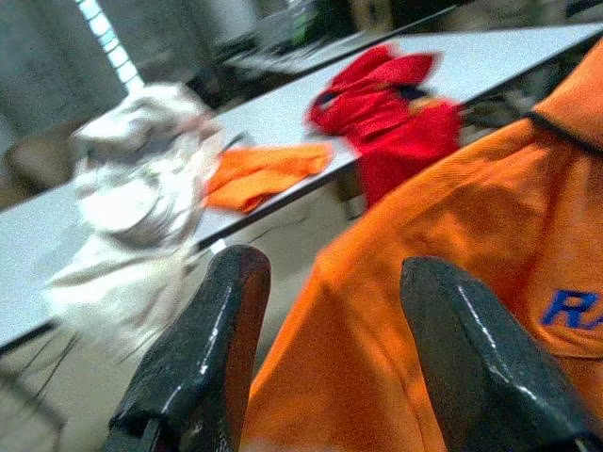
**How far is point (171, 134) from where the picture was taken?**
67.9 cm

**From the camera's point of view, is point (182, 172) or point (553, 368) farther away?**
point (182, 172)

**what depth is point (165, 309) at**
54.5 cm

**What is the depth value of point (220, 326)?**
6.6 cm

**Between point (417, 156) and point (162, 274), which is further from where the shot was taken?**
point (417, 156)

